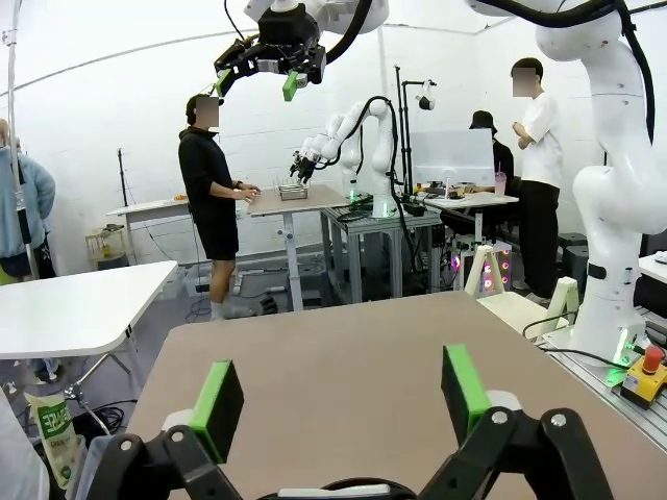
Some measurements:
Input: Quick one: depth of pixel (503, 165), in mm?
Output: About 2834 mm from the camera.
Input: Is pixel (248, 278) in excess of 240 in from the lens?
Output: no
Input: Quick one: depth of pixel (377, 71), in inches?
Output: I'd estimate 143.3 in.
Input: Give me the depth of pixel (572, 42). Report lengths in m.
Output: 0.474 m from the camera.
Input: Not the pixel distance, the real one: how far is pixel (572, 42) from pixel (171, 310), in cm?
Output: ~335.7 cm
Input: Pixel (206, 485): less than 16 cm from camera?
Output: yes
